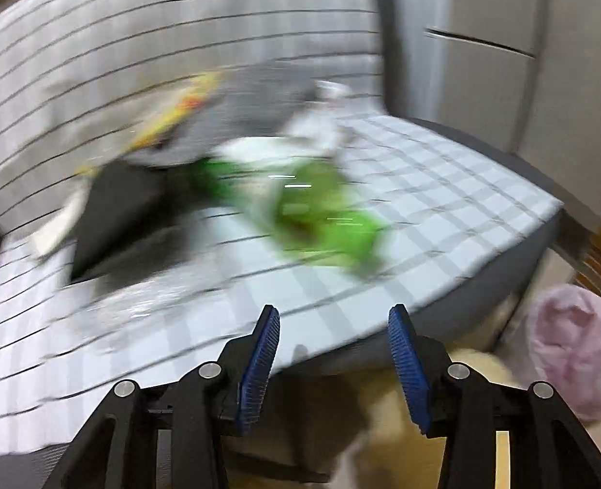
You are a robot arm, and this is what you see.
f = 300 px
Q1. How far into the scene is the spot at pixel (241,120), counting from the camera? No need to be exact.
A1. 9 inches

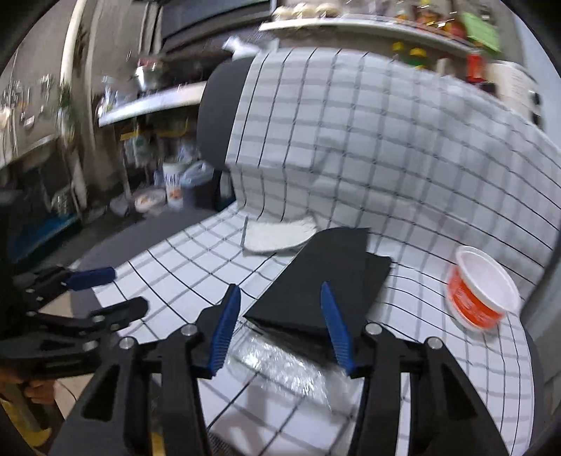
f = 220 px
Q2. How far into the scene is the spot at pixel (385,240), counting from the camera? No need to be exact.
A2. 13 inches

